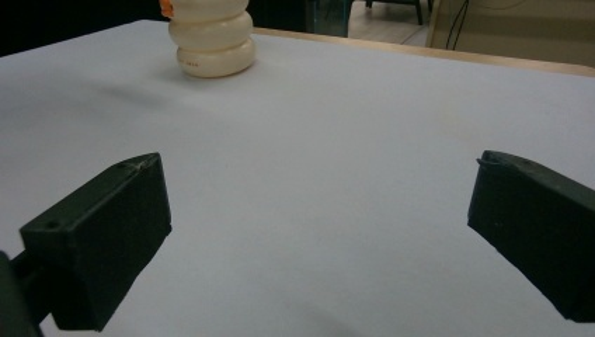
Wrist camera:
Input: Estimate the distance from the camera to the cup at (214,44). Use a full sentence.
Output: The depth of the cup at (214,44) is 35.5 centimeters.
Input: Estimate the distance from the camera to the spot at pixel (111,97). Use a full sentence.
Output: The depth of the spot at pixel (111,97) is 35.6 centimeters.
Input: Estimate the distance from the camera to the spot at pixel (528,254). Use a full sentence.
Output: The depth of the spot at pixel (528,254) is 7.4 centimeters.
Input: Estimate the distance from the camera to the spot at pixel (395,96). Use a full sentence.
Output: The depth of the spot at pixel (395,96) is 31.9 centimeters.
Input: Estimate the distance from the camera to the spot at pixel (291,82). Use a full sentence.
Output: The depth of the spot at pixel (291,82) is 36.2 centimeters.
